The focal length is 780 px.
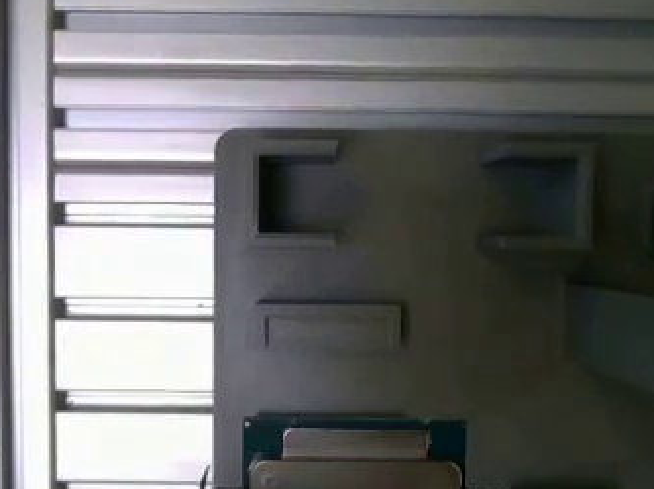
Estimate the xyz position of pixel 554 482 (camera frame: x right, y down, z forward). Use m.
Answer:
(0.096, 0.100, 0.327)

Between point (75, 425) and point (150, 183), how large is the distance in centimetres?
10.8

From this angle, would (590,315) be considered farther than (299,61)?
No

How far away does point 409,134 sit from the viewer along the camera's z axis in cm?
32.0

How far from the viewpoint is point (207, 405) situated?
1.067 feet

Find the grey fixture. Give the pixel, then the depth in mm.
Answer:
[448, 250], 321 mm

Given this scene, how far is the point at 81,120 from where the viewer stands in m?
0.320

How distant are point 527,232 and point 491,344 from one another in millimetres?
48

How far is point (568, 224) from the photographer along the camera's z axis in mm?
293

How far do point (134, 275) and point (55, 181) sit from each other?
51mm

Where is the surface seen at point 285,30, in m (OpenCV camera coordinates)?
(-0.017, -0.088, 0.323)

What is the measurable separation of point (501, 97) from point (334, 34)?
74 mm

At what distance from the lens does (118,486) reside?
32.5 centimetres

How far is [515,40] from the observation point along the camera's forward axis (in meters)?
0.327

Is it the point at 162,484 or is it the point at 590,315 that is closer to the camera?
the point at 590,315

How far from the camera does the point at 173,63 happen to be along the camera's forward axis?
1.053ft

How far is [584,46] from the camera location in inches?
12.94
